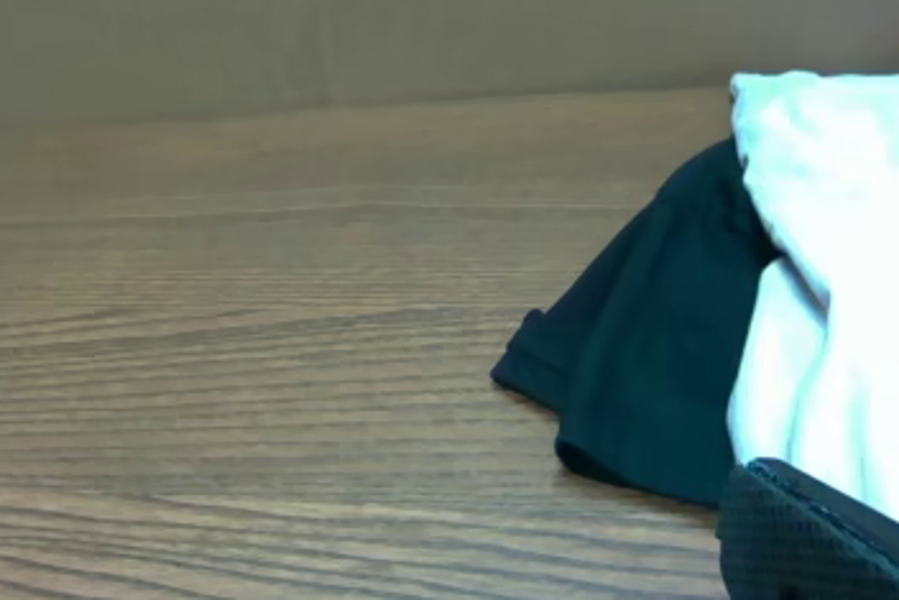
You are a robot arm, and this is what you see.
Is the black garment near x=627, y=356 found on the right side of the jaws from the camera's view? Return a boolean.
True
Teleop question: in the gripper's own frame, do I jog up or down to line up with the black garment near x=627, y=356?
down
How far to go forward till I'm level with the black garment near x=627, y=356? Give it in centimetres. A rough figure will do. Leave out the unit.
21
